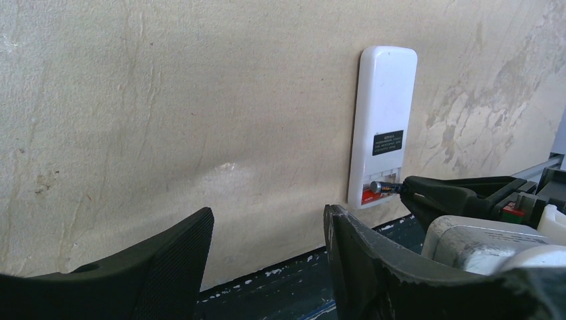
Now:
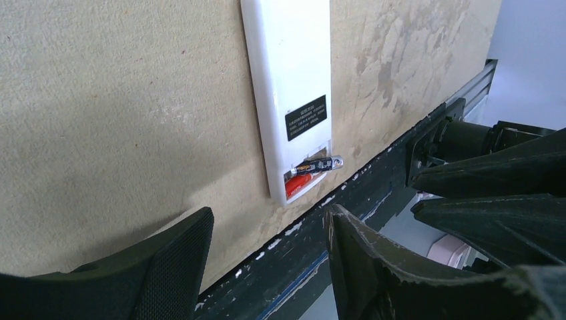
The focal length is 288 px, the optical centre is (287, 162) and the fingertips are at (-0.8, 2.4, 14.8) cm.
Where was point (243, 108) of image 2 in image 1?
[345, 125]
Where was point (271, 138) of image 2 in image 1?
[361, 148]
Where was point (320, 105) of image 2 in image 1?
[398, 136]
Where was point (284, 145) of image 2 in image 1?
[368, 157]
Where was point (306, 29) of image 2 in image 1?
[399, 80]
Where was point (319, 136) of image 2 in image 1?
[394, 161]
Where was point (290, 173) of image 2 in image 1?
[366, 186]
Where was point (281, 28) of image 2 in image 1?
[384, 75]
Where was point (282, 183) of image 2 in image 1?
[359, 190]
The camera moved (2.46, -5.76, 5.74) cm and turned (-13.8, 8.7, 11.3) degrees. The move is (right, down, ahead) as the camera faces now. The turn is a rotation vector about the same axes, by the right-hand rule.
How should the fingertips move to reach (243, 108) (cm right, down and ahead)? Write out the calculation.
Same point in image 1: (345, 125)
Lens distortion: small
Without the rotation = (345, 125) rotated by (13.8, -8.7, -11.3) degrees = (287, 45)
Disparity in y = 45 - 108 = -63 px
Pixels from centre = 45 - 162 = -117 px
Depth = (focal length * move down - pixels from centre * move ahead) / disparity = (288 * (-5.76) - (-117) * 5.74) / (-63) = (-1658.88 - (-671.58)) / (-63) = -987.3 / (-63) = 15.7 cm
Right of the camera = (x - centre x) * depth / focal length = (243 - 287) * 15.7 / 288 = -2.4 cm
Down from the camera = (y - centre y) * depth / focal length = (108 - 162) * 15.7 / 288 = -2.9 cm
Offset = (right, down, depth) - fingertips = (-2.4, -2.9, 15.7) - (-0.8, 2.4, 14.8) = (-1.6, -5.3, 0.9) cm
Between the fingers? no
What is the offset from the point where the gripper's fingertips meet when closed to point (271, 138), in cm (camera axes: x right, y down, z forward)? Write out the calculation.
Same point in image 1: (361, 148)
Lens distortion: small
Without the rotation = (361, 148) rotated by (13.8, -8.7, -11.3) degrees = (307, 67)
Disparity in y = 67 - 138 = -71 px
Pixels from centre = 67 - 162 = -95 px
Depth = (focal length * move down - pixels from centre * move ahead) / disparity = (288 * (-5.76) - (-95) * 5.74) / (-71) = (-1658.88 - (-545.3)) / (-71) = -1113.58 / (-71) = 15.7 cm
Right of the camera = (x - centre x) * depth / focal length = (271 - 287) * 15.7 / 288 = -0.9 cm
Down from the camera = (y - centre y) * depth / focal length = (138 - 162) * 15.7 / 288 = -1.3 cm
Offset = (right, down, depth) - fingertips = (-0.9, -1.3, 15.7) - (-0.8, 2.4, 14.8) = (-0.1, -3.7, 0.9) cm
Between the fingers? no
